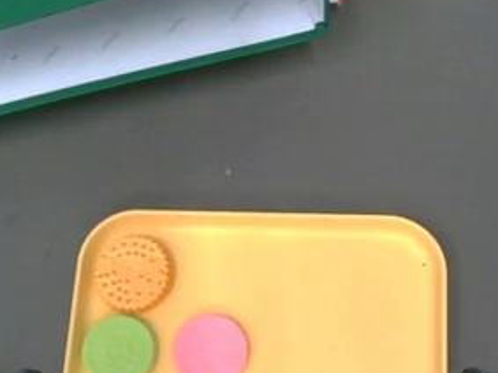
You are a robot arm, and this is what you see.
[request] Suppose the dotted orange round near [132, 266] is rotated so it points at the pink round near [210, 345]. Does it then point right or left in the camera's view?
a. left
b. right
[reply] b.
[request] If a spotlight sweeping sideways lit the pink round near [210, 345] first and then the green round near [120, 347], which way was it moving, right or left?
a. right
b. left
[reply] b.
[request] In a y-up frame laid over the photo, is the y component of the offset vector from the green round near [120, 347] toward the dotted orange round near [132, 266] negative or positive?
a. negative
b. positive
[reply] b.
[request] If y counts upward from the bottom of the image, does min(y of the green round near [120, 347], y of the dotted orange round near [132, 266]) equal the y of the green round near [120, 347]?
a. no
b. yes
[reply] b.
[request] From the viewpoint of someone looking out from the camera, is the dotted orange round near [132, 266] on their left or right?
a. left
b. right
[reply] a.
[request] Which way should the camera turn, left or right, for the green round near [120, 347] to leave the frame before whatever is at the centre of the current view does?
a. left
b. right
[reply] b.
